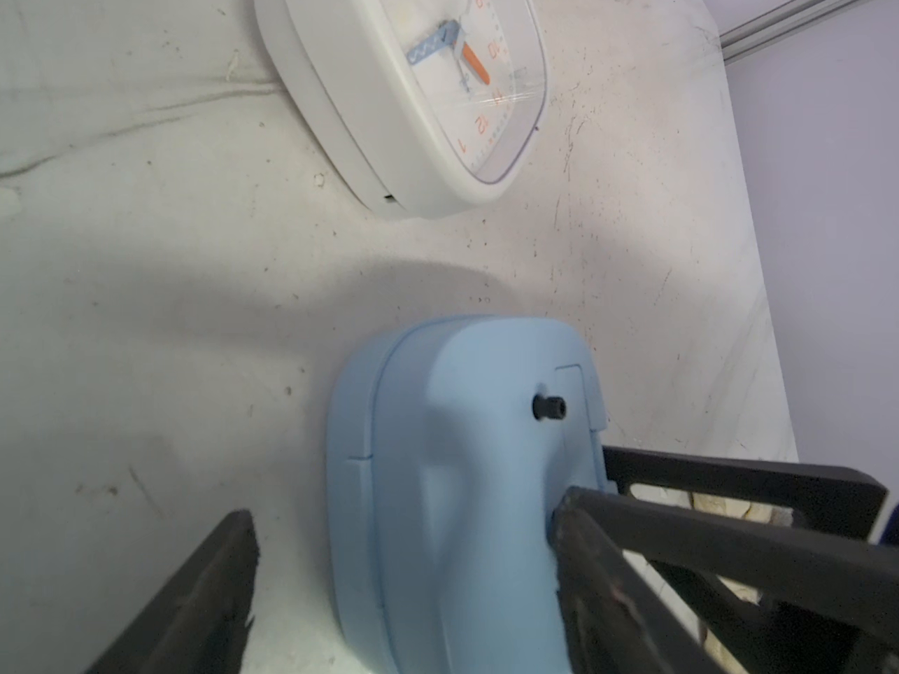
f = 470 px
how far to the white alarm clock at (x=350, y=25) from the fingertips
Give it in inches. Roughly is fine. roughly 4in
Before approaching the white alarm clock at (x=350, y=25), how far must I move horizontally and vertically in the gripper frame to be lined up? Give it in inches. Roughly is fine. 1in left, then 3in up
